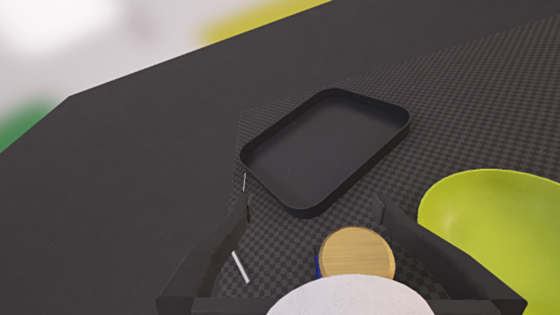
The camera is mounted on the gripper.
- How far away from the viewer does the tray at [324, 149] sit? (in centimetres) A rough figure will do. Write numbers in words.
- forty-nine centimetres
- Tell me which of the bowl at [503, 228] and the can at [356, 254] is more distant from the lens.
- the bowl
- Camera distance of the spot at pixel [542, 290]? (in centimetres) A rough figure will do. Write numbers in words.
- twenty-five centimetres
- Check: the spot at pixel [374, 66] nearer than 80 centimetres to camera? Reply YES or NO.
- NO
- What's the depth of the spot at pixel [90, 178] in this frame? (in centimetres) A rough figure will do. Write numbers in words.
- two hundred nineteen centimetres
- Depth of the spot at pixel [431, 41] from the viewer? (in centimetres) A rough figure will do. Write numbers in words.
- two hundred eight centimetres
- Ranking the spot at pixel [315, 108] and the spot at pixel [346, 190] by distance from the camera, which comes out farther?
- the spot at pixel [315, 108]
